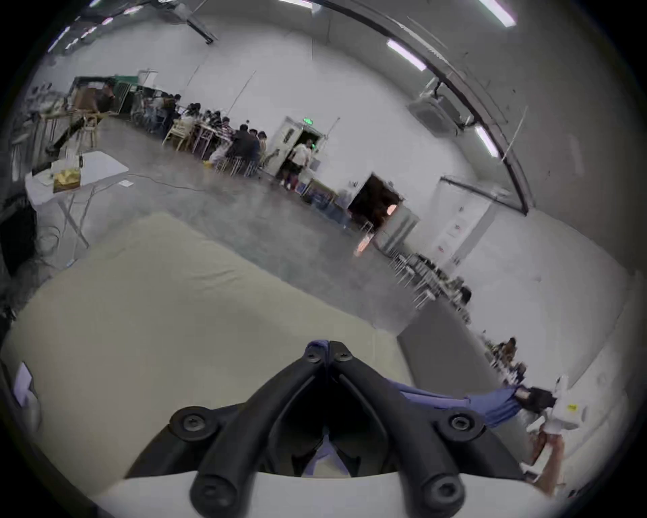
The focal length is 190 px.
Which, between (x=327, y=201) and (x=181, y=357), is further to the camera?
(x=327, y=201)

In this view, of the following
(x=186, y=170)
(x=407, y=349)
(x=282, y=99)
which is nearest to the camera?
(x=407, y=349)

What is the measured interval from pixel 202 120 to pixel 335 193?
467.7 cm

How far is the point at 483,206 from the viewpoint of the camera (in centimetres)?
569.6

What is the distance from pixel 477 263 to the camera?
584.5cm

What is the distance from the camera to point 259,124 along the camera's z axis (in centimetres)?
513.4

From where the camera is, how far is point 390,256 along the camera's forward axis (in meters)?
6.78

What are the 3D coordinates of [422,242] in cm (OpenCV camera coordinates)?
(416.6, -73.1, 741.8)

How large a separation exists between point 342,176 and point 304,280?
501.2 cm

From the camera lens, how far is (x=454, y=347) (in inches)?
36.75

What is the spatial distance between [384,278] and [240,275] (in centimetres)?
405.9

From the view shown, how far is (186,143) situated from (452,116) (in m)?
5.80

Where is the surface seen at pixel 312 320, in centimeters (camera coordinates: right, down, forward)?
(-6.7, 35.0, 107.0)

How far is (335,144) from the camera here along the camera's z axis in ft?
18.44

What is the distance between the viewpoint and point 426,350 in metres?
1.11

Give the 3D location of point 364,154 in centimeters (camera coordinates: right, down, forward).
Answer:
(139.0, -355.4, 581.0)

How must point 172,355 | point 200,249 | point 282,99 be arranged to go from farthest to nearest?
1. point 282,99
2. point 200,249
3. point 172,355

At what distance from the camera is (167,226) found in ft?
2.88

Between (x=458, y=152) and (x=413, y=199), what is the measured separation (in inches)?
113.07

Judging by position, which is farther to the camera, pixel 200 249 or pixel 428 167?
pixel 428 167

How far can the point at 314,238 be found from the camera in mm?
3764

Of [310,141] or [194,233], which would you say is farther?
[310,141]

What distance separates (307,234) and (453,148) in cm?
678.9
